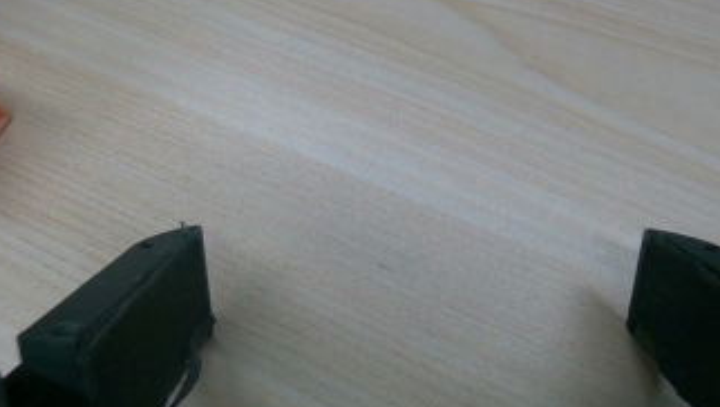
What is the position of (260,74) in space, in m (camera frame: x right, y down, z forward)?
(-0.027, -0.035, 0.136)

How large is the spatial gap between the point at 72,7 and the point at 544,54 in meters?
0.14

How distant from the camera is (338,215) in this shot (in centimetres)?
11.3

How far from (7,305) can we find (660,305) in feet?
0.42

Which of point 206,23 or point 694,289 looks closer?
point 694,289

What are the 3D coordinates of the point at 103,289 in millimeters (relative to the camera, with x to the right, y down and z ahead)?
(-34, 12, 66)

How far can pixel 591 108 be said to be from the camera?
12.7 centimetres

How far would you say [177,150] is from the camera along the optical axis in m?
0.12

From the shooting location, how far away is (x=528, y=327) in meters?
0.10

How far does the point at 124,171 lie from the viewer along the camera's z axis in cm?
12.1

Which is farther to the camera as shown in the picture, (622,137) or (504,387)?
(622,137)

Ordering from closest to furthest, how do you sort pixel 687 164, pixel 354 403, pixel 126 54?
pixel 354 403
pixel 687 164
pixel 126 54

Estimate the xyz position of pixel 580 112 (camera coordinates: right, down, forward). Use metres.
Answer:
(0.058, -0.024, 0.127)

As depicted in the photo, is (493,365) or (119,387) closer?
(119,387)

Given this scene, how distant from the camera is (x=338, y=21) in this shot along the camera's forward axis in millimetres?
145

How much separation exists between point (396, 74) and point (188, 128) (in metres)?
0.06

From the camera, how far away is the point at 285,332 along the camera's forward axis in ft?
0.33

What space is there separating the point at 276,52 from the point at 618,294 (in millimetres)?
108

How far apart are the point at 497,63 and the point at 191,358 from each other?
108mm

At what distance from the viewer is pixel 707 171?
0.12 meters

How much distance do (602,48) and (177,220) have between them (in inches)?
4.90

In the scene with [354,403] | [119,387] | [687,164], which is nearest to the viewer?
[119,387]

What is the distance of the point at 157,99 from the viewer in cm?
13.2
